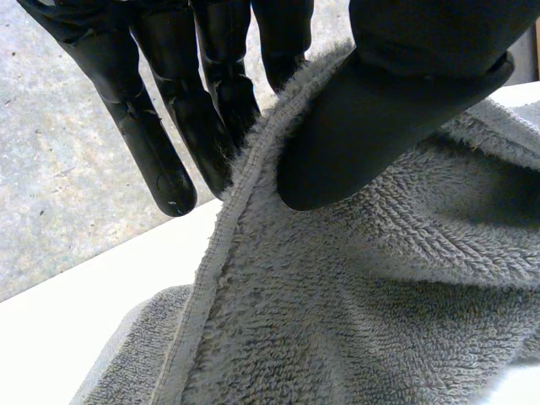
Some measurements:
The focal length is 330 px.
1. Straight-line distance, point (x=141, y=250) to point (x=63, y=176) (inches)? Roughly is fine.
7 in.
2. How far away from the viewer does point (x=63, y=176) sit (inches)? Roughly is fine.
20 in.
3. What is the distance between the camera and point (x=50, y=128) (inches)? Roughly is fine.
20 in.
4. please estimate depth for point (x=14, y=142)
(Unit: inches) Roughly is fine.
19 in.
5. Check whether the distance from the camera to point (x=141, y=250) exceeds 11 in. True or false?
True.
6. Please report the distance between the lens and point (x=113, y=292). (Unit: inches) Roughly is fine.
16 in.
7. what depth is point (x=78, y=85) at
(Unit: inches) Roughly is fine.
20 in.
